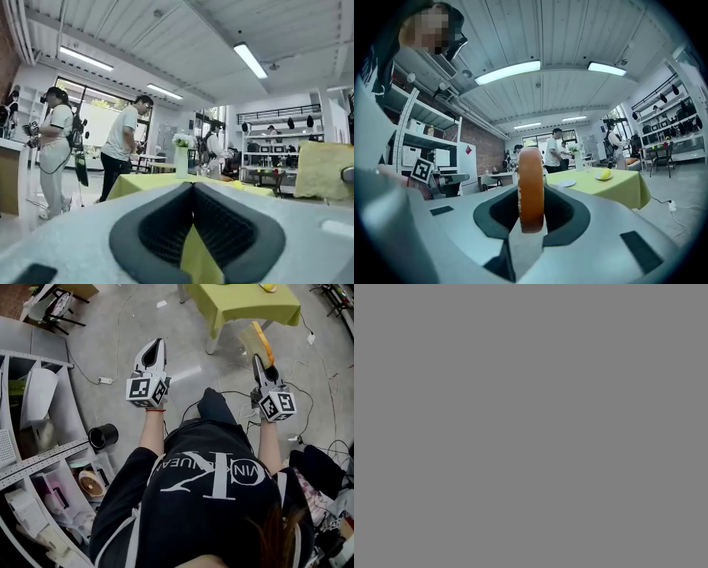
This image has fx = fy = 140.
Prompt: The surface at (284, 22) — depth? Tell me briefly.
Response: Close to 1.37 metres.

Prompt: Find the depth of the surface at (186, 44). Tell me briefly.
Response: Maybe 2.38 metres.

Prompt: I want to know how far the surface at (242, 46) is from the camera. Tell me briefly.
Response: Roughly 1.74 metres.

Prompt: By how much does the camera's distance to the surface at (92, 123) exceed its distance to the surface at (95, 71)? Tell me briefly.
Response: 0.66 metres behind.

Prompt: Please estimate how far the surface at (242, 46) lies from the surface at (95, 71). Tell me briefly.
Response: My estimate is 4.23 metres.

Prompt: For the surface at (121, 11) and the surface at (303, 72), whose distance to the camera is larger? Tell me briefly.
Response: The surface at (303, 72), by depth.

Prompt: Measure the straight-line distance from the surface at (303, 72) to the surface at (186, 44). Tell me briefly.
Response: 2.94 metres or so.

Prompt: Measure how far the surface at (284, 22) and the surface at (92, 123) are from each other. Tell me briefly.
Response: I'd say 5.63 metres.

